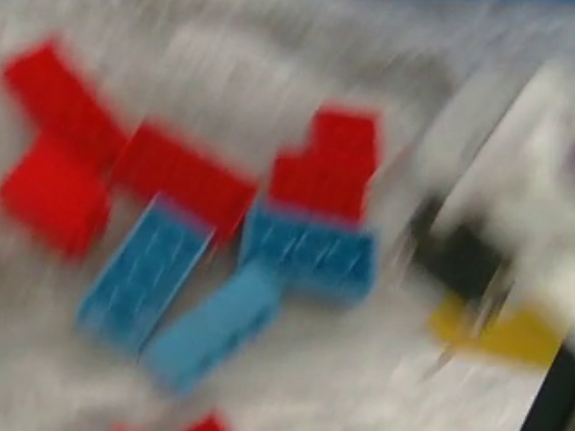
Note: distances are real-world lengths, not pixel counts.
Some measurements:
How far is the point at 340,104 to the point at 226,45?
7.1 cm.
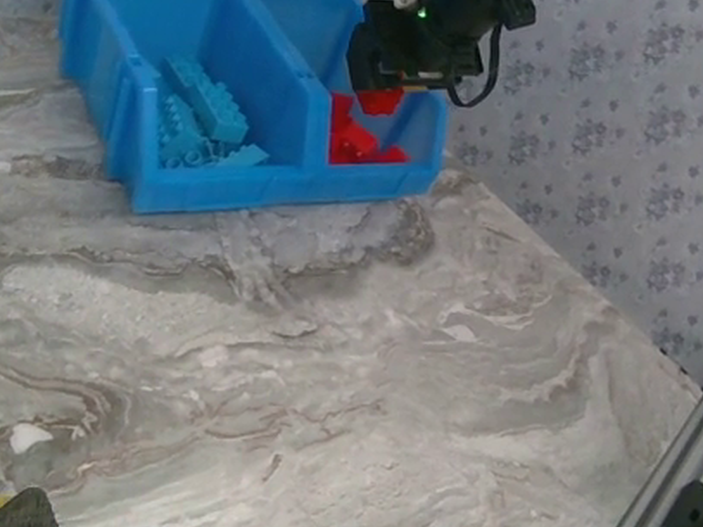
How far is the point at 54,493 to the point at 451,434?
28.6 cm.
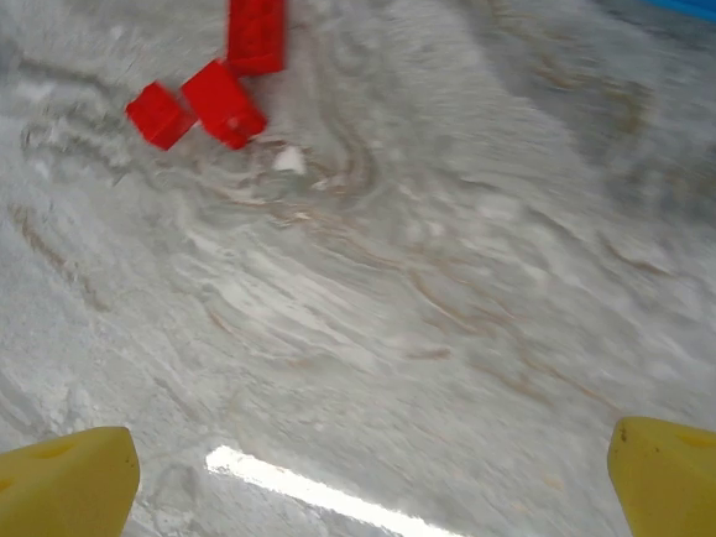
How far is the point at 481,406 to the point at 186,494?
19.3 cm.
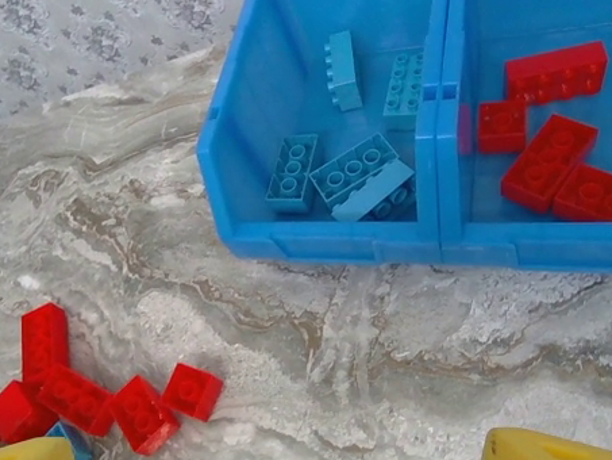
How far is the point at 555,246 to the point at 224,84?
23.5 cm.
